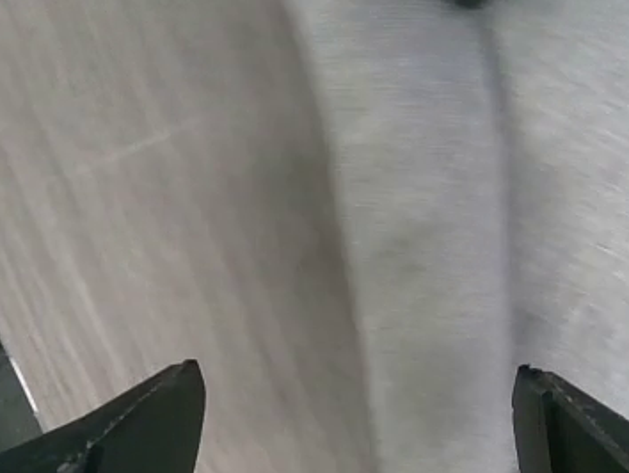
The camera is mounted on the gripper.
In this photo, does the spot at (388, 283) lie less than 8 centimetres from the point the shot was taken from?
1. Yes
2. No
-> 2. No
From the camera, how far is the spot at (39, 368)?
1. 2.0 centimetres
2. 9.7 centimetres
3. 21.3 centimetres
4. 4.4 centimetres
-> 3. 21.3 centimetres
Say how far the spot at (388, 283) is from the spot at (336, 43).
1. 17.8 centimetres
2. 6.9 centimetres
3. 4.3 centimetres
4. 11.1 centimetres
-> 2. 6.9 centimetres
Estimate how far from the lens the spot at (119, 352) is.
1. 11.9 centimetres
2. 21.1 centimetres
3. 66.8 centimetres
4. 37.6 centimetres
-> 2. 21.1 centimetres
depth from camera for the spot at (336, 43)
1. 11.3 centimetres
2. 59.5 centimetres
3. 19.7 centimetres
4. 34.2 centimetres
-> 3. 19.7 centimetres
